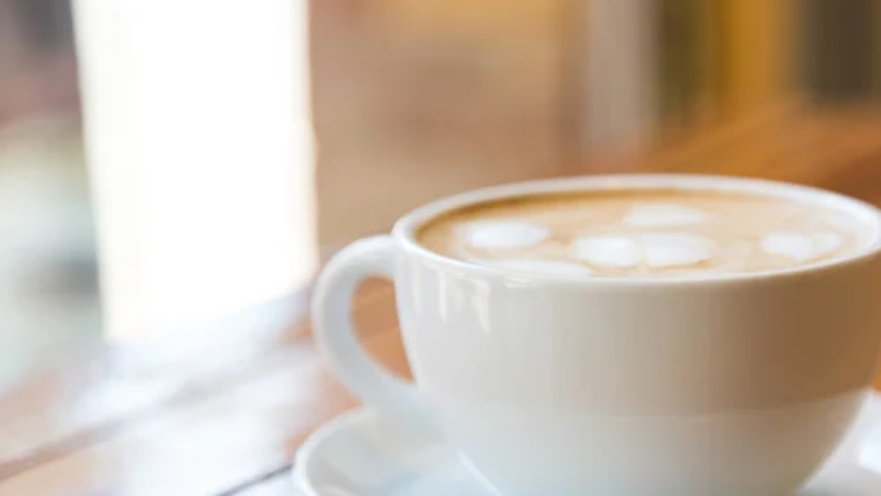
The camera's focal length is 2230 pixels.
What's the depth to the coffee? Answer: 49.4 centimetres from the camera.
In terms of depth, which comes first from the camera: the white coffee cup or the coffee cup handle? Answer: The white coffee cup is in front.
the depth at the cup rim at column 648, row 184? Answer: It's roughly 53.2 centimetres from the lens.
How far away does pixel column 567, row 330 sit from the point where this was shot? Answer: Pixel column 567, row 330 sits about 44.1 centimetres away.
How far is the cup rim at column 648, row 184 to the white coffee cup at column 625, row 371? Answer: I get 10.0 centimetres.
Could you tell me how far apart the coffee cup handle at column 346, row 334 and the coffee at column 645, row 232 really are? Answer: About 7.2 centimetres.
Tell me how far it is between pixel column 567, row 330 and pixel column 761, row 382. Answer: It's about 4.1 centimetres.
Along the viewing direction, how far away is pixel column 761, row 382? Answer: 44.7 centimetres or so.
